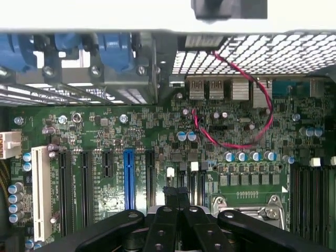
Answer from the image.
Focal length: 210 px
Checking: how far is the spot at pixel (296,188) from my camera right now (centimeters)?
About 20.7 cm from the camera.

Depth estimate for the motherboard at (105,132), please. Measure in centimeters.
Looks like 20.1 cm.

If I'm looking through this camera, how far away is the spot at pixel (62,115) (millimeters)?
About 199 mm from the camera.

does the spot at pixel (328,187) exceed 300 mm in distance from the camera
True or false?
false

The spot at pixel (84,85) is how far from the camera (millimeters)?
Close to 102 mm.

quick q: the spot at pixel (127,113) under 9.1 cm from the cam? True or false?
false

